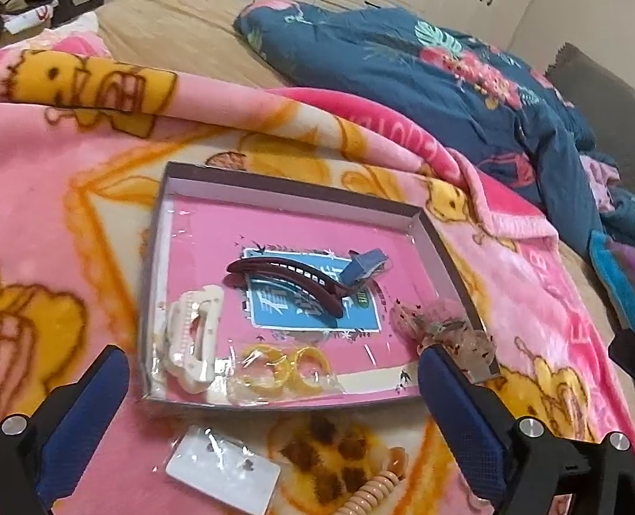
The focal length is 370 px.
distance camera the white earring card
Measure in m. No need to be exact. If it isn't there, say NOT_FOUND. 0.19
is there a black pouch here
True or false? False
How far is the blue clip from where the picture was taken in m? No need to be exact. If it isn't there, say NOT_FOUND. 0.33
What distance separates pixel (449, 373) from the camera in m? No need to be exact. 0.10
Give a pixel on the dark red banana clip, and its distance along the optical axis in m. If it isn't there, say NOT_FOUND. (289, 279), 0.31 metres
